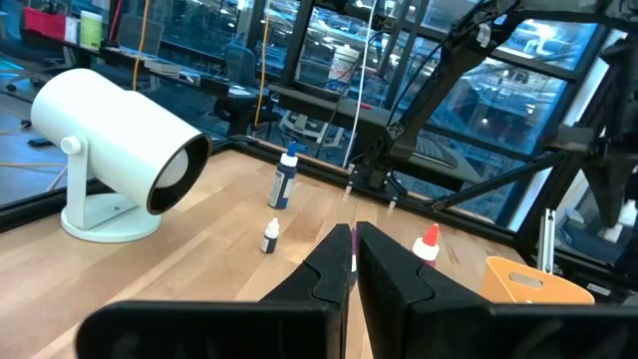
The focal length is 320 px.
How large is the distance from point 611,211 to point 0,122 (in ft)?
9.877

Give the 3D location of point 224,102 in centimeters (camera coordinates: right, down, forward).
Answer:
(-63.0, -52.5, 209.0)

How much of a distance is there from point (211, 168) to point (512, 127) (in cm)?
284.6

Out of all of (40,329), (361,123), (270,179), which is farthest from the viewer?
(361,123)

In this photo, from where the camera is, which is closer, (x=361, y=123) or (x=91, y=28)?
(x=361, y=123)

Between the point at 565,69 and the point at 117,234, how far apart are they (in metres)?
3.325

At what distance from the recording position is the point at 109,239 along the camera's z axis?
35.7 cm

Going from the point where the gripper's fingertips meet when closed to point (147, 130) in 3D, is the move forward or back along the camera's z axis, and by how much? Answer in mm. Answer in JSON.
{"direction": "forward", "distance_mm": 216}

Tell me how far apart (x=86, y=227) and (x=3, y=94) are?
312.9 centimetres

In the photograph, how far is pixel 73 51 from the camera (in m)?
2.266

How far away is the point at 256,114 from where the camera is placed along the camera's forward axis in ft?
7.104

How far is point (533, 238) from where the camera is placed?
71.0 cm

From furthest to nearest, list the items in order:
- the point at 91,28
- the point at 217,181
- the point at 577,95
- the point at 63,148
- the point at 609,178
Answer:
1. the point at 577,95
2. the point at 91,28
3. the point at 217,181
4. the point at 609,178
5. the point at 63,148

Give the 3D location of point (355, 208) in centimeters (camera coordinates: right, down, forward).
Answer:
(7.0, 5.4, 67.4)

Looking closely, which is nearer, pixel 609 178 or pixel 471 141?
pixel 609 178

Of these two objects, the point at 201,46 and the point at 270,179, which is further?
the point at 201,46

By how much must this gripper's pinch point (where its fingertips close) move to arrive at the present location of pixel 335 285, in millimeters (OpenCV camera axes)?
(-7, 1, -46)

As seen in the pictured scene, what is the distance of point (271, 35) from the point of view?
286.5 cm

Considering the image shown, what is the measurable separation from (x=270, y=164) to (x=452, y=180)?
618mm

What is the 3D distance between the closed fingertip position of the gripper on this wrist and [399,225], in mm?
575

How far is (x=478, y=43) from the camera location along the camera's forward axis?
1.825 ft

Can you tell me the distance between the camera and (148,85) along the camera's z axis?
2336 mm

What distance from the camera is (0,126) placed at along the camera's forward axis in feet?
6.693

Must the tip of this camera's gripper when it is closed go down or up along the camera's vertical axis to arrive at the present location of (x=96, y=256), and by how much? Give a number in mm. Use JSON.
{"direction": "down", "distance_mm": 58}

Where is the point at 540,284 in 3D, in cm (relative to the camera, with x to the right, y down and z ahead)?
(29.5, 13.7, 43.0)

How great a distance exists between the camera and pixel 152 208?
342 mm

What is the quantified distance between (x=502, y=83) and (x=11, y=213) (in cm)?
310.4
